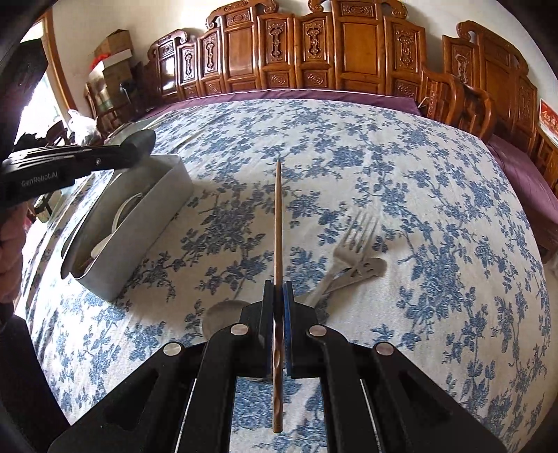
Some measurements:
I want to know how far point <400, 294> is from the camera. (Unit: cm) Leave out the unit.

15.8

which of point <115, 297> and point <112, 124> does the camera see from farther away

point <112, 124>

Depth of point <417, 270> from the viewer (cm)? Leave out the unit.

16.8

